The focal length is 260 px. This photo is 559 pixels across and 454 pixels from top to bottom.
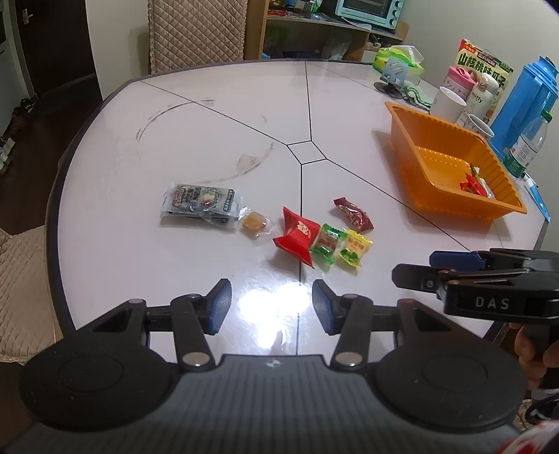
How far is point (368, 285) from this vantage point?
26.5 cm

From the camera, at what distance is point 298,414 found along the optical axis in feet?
0.14

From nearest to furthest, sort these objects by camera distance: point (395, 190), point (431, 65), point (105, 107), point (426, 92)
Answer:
1. point (395, 190)
2. point (105, 107)
3. point (426, 92)
4. point (431, 65)

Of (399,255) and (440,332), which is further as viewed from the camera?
(399,255)

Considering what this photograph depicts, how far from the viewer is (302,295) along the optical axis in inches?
9.88

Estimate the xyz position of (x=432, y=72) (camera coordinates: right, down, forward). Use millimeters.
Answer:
(887, -822, 1076)

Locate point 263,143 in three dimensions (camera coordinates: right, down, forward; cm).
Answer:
(-1.4, -11.6, 37.8)

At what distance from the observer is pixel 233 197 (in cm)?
28.2

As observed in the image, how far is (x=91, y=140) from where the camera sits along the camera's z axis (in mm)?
345

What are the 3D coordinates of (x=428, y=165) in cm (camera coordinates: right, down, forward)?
(28.6, -10.1, 41.2)

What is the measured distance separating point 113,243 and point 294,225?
0.661 ft

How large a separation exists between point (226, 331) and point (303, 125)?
0.34 meters

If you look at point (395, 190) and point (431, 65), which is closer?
point (395, 190)

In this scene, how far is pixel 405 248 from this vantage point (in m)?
0.30

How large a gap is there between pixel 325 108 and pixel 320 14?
1.00 metres

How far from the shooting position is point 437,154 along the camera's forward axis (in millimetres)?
442

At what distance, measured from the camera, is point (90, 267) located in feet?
0.76

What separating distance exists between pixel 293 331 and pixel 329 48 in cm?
151.8

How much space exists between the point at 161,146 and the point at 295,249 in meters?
0.25

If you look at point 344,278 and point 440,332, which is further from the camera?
point 344,278

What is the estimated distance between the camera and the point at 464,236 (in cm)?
32.9

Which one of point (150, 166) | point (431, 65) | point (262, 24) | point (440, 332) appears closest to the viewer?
point (440, 332)

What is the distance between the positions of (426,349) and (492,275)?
4.51 inches
